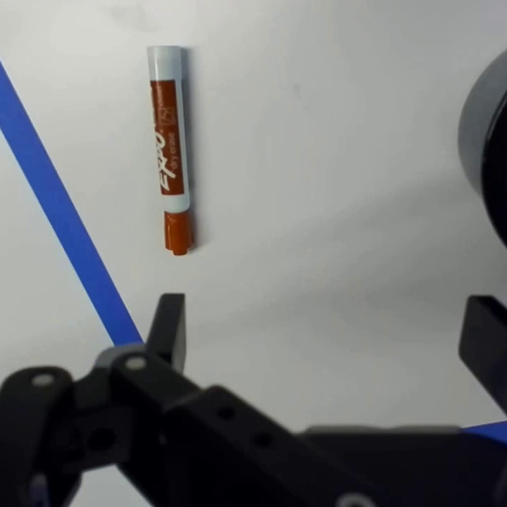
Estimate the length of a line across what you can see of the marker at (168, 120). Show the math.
True size ≈ 12.0 cm
Endpoints: (164, 46), (176, 255)
Size in the image = √((176 − 164)² + (255 − 46)²) = 209 px
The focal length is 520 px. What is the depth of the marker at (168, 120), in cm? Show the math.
Depth = focal length × true size / size in the image = 520 × 12.0 / 209 = 29.9 cm
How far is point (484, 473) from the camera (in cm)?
8.6
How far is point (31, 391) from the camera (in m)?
0.10
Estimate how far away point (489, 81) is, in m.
0.22
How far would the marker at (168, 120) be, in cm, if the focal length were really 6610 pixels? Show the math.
Depth = focal length × true size / size in the image = 6610 × 12.0 / 209 = 379.5 cm
